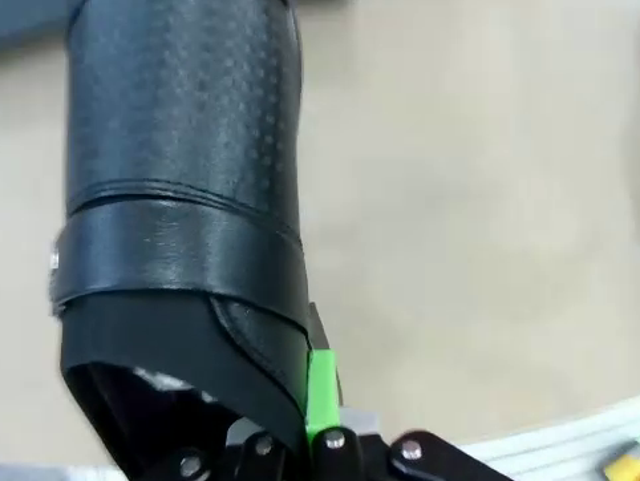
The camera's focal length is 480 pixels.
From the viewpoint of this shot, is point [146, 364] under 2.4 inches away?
No
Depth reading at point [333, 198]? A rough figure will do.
16 inches
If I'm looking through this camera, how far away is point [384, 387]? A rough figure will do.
16 inches
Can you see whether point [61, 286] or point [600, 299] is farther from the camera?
Point [600, 299]
